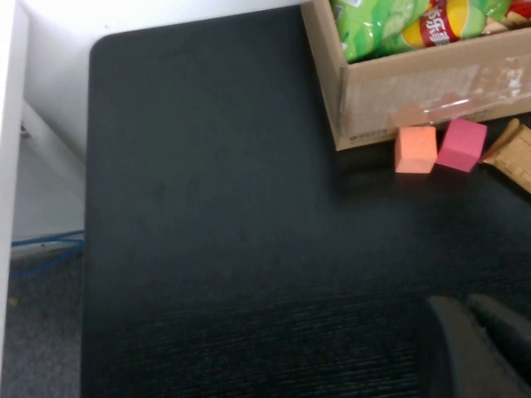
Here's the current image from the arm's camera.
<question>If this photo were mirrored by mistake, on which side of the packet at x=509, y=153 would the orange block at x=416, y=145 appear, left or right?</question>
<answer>right</answer>
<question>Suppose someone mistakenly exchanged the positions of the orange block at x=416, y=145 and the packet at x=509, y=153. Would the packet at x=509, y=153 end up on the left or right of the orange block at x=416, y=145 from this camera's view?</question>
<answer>left</answer>
